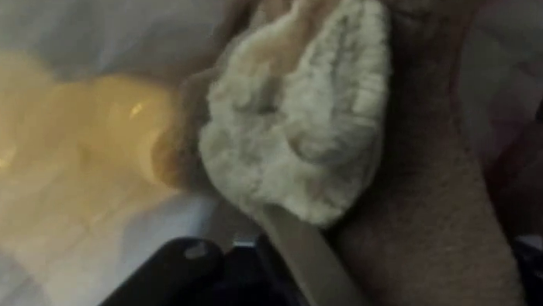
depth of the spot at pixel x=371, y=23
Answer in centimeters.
10 centimetres
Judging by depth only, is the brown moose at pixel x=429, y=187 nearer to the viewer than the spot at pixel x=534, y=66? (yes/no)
yes
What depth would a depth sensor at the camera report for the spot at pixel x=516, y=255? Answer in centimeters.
12 centimetres
